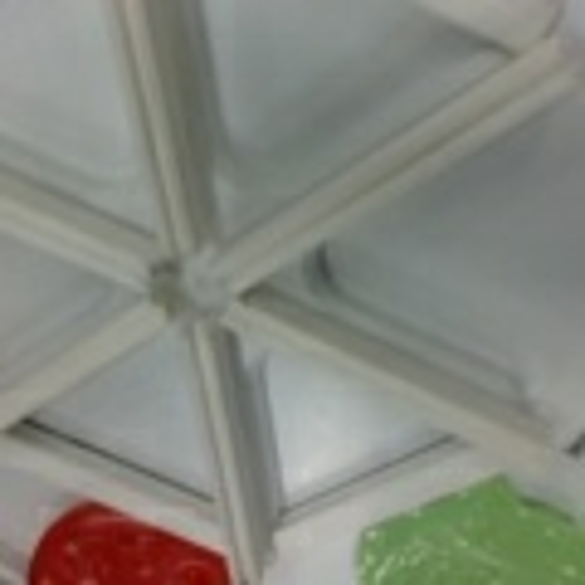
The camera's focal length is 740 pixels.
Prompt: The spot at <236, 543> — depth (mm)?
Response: approximately 204 mm

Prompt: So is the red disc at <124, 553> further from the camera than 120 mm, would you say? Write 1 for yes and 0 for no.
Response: 1

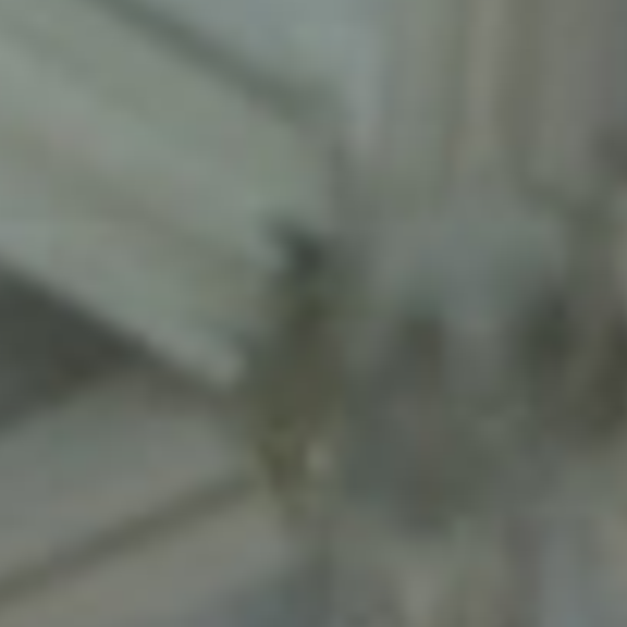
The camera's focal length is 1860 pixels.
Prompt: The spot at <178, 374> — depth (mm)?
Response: approximately 84 mm

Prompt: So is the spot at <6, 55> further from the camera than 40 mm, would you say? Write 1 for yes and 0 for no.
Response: 1

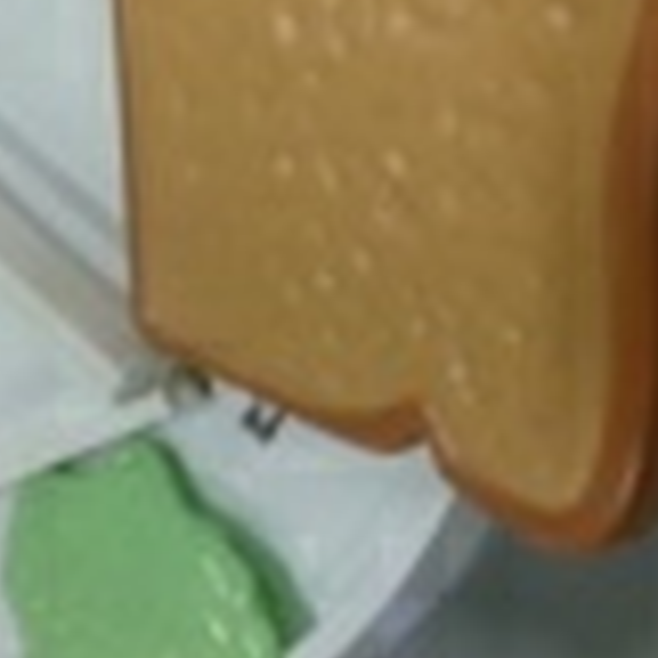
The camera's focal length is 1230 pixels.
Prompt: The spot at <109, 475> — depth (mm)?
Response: approximately 201 mm

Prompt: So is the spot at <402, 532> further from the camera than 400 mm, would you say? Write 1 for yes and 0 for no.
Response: 0

